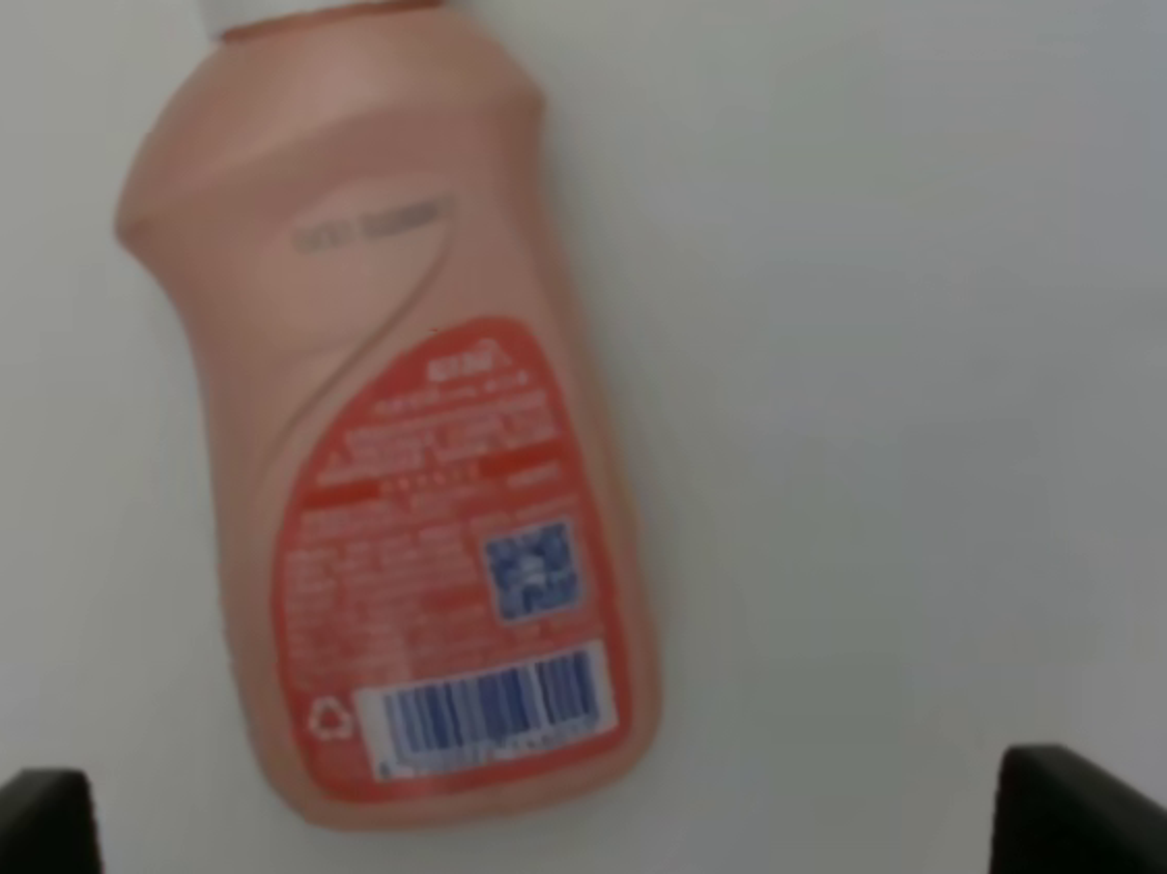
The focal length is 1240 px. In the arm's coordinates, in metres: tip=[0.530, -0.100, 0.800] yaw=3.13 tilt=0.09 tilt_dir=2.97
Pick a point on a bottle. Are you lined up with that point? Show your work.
Bottle: pixel (411, 477)
Going straight down, the gripper lands at: (510, 640)
Offset right in the image ≈ -0.011 m
Offset up in the image ≈ 0.021 m
Image right, in the arm's axes = (cos(yaw), sin(yaw)) = (cos(3.13), sin(3.13)) = (-1.000, 0.012)
Image up, in the arm's axes = (-sin(yaw), cos(yaw)) = (-0.012, -1.000)
Move = offset right × image right + offset up × image up = -0.011 × (-1.000, 0.012) + 0.021 × (-0.012, -1.000) = (0.011, -0.021) m
Goal = tip + move = (0.530, -0.100) + (0.011, -0.021) = (0.541, -0.121) m
Length of the move = √(0.011² + (-0.021)²) = 0.024 m
Lined up (within 0.02 m)? 0.024 ≥ 0.02, so no
